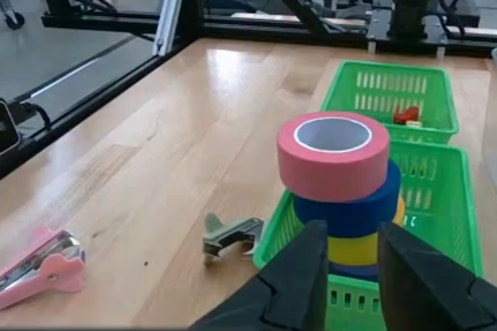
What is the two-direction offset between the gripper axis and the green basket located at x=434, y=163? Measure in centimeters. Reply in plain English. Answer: In the gripper's own frame, pointing the fingers straight at the green basket located at x=434, y=163 calls for a shift of 7.8 centimeters to the right and 5.7 centimeters down.
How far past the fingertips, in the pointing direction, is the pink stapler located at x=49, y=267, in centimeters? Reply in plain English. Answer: The forward distance from the fingertips along the tool axis to the pink stapler located at x=49, y=267 is 12.4 centimeters.
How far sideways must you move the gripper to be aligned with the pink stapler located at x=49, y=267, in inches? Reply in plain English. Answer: Measured sideways from the fingers, the position of the pink stapler located at x=49, y=267 is 6.6 inches to the left.
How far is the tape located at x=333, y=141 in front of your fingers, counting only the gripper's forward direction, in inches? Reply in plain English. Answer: Only counting the approach direction, the tape located at x=333, y=141 is forward of the fingertip plane by 5.3 inches.
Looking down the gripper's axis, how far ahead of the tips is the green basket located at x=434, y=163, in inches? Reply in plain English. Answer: The remaining forward travel before the fingers are even with the green basket located at x=434, y=163 is 8.3 inches.
